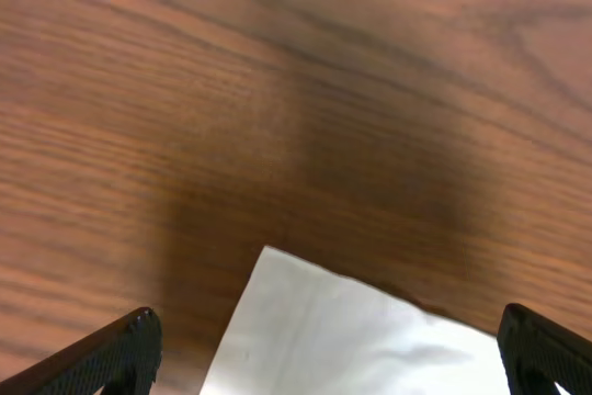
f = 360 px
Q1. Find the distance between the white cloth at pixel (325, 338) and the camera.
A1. 5.6 inches

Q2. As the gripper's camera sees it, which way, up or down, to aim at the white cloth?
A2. down

